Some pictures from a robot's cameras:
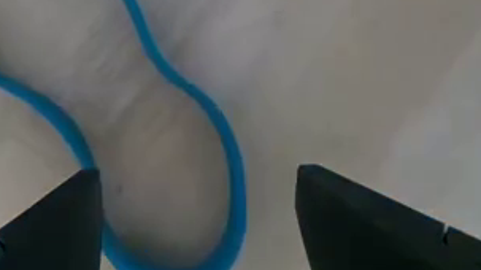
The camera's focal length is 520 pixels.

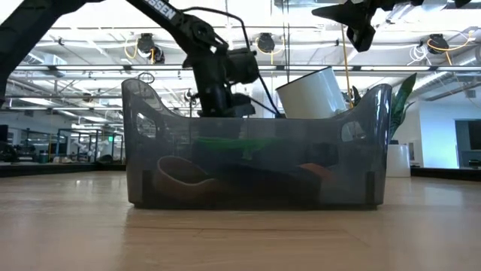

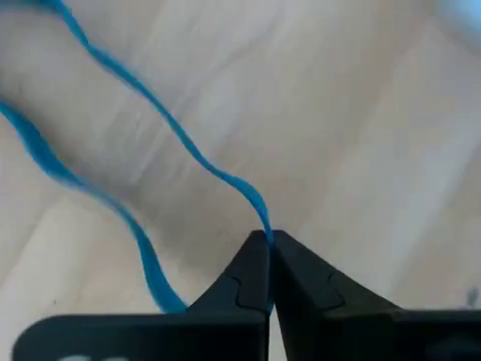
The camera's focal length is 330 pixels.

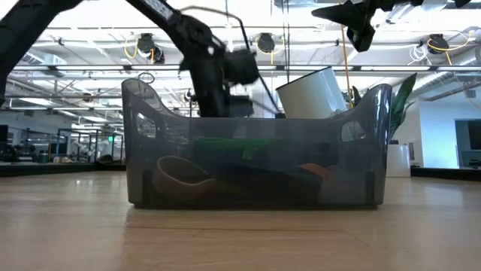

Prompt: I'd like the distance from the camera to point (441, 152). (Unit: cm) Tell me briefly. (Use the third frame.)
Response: Close to 12.9 cm.

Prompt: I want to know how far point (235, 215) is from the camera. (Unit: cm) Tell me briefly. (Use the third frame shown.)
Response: Its depth is about 12.4 cm.

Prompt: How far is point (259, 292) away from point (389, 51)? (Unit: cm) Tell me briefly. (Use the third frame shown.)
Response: 10.7 cm or so.

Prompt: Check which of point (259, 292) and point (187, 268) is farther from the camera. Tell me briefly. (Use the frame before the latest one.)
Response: Point (187, 268) is further away.

